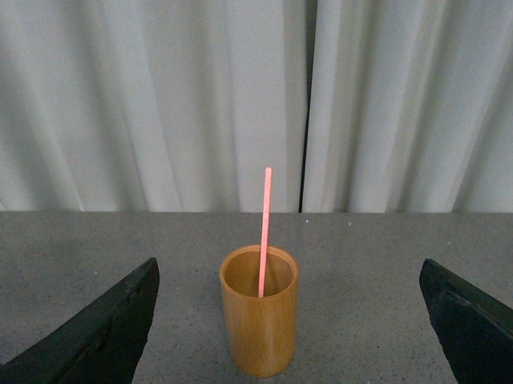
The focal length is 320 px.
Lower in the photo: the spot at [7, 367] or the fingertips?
The spot at [7, 367]

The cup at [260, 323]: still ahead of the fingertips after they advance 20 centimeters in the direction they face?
No

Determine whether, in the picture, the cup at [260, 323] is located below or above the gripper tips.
Below

